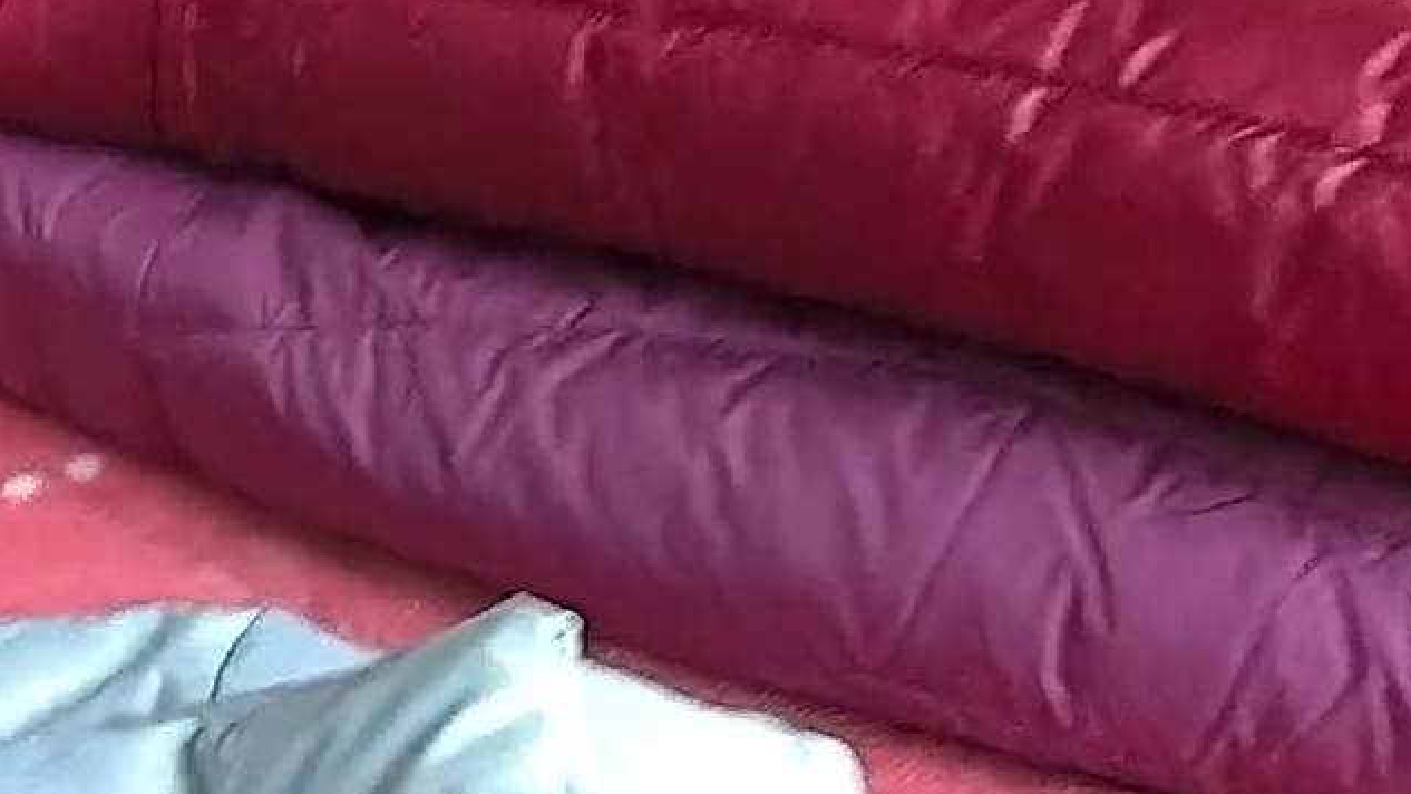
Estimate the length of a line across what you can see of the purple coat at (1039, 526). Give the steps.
Actual span ≈ 6.8 cm
Endpoints: (984, 744), (1077, 378)
Apparent span = √((1077 - 984)² + (744 - 378)²) = 378 px
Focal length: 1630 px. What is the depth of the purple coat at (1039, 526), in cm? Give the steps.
Depth = focal length × actual span / apparent span = 1630 × 6.8 / 378 = 29.3 cm
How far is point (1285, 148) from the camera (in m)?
0.24
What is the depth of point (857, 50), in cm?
27.3
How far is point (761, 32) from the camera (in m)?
0.28
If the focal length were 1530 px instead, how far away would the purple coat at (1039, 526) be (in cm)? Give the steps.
Depth = focal length × actual span / apparent span = 1530 × 6.8 / 378 = 27.5 cm
